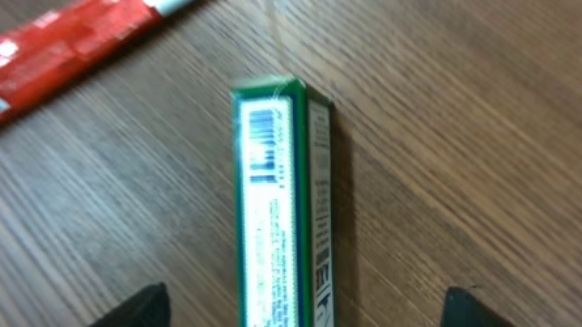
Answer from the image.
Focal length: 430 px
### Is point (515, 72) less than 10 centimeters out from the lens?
No

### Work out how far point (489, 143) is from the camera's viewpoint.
14.5 centimeters, roughly.

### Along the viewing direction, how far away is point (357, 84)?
The camera is 15.8 centimeters from point (357, 84).

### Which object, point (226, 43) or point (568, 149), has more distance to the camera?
point (226, 43)

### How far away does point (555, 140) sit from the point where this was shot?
I'd estimate 13.9 centimeters.

